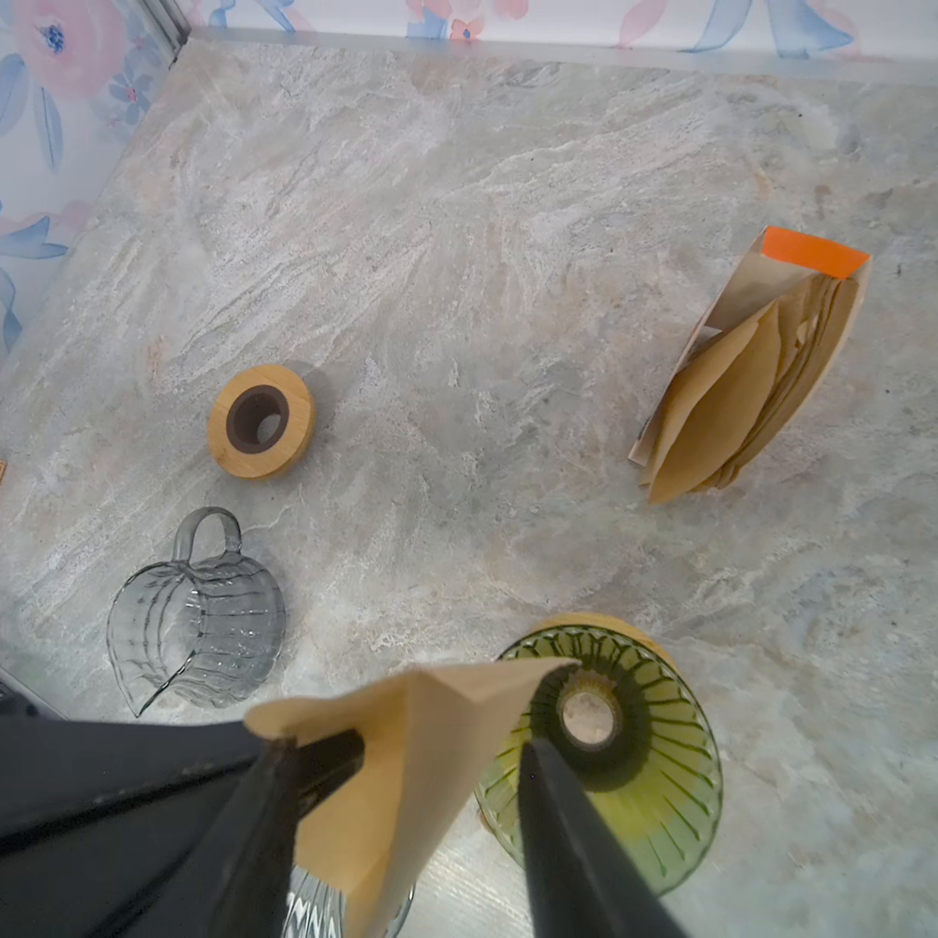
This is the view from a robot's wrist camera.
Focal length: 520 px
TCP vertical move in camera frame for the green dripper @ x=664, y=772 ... down
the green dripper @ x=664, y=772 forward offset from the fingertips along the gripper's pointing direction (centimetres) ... 9
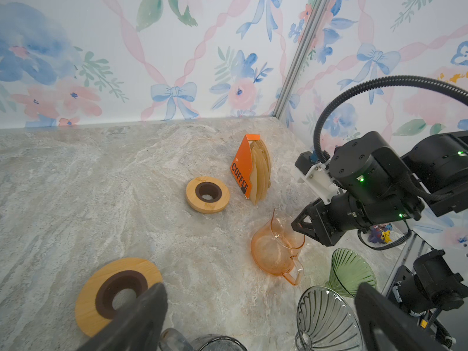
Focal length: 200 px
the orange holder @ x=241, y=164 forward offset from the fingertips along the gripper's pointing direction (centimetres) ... 43
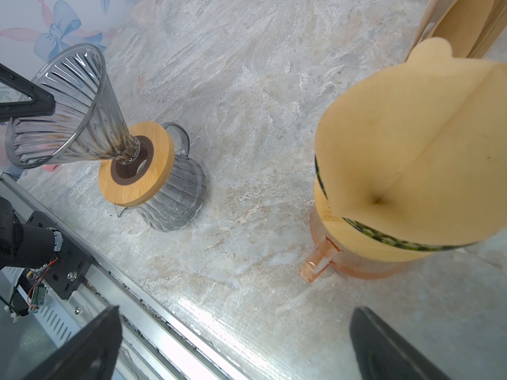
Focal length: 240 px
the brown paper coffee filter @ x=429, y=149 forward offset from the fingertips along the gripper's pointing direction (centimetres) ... 8
